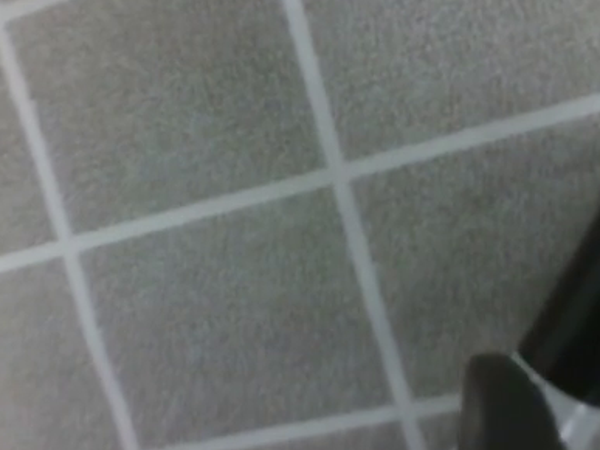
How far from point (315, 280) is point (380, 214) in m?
0.01

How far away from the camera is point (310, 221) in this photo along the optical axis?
149 mm

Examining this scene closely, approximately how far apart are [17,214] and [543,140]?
8.9 centimetres

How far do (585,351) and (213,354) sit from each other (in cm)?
6.0

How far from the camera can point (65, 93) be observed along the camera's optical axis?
0.511ft

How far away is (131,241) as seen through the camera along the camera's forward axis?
158 mm

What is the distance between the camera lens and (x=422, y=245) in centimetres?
14.5

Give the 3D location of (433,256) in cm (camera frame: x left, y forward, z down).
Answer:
(-2.1, 14.5, 0.5)

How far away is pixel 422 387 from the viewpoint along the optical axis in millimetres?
149

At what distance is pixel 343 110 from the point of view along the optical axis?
0.475 ft

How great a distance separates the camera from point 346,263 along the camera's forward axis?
149mm

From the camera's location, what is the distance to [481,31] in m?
0.14

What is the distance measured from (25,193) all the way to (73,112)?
17 mm

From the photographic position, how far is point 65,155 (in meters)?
0.16

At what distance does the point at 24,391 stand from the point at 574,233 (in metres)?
0.10

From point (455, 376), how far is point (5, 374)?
0.08 m

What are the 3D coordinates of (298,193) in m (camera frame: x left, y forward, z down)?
(0.000, 0.149, -0.005)

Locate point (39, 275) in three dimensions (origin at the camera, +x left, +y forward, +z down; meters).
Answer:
(0.046, 0.163, 0.009)
